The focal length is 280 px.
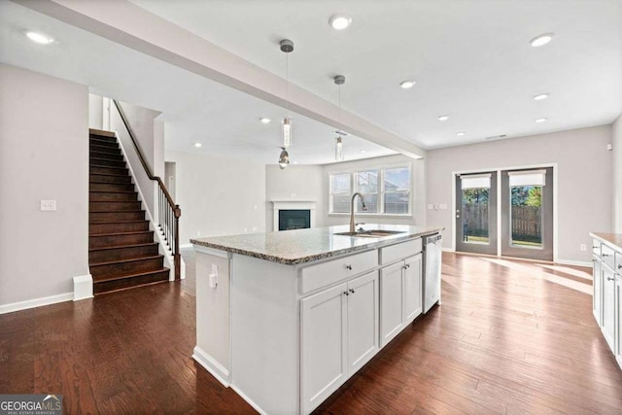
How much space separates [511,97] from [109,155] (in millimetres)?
7127

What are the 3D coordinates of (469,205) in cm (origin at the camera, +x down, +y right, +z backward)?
(-5, 370, -653)

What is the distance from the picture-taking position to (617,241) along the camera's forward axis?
7.03 ft

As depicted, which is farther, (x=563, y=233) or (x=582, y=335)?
(x=563, y=233)

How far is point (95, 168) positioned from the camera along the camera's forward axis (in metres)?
5.19

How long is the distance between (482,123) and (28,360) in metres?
6.35

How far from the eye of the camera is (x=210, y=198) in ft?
26.3

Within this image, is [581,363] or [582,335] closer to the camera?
[581,363]

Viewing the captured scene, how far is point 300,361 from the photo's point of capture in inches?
56.7

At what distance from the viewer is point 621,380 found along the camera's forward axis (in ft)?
6.15

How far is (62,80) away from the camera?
3311 mm

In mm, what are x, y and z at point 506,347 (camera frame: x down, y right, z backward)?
(1154, 1615, -2312)

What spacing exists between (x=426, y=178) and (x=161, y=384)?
22.4 feet

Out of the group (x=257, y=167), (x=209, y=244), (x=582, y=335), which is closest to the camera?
(x=209, y=244)

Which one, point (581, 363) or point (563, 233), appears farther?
point (563, 233)

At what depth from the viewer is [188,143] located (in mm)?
6484

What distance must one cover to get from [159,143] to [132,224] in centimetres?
144

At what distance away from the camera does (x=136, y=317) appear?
2877mm

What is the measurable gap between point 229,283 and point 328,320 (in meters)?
0.67

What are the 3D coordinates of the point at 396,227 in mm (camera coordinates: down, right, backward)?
(240, 1001, -3299)

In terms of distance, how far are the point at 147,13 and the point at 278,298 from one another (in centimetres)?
221

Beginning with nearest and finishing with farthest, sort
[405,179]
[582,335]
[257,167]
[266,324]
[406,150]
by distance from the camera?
[266,324] → [582,335] → [406,150] → [405,179] → [257,167]

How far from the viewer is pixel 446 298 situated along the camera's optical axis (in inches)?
138
